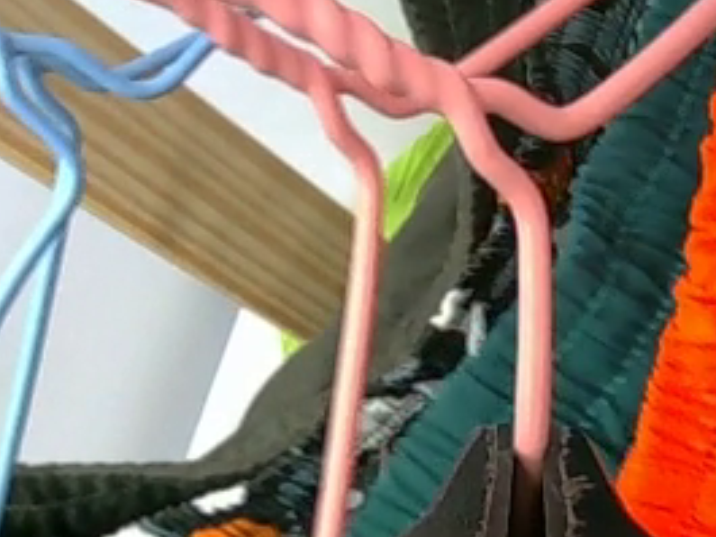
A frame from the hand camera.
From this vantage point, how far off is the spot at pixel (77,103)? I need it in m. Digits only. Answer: 0.312
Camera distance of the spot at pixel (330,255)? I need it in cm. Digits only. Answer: 36.8
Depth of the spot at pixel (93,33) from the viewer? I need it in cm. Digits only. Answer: 31.4
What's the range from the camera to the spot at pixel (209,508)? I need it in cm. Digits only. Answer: 25.6
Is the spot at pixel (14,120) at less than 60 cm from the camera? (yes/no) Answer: Yes
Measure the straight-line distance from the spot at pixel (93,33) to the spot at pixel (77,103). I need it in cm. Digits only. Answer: 2.0
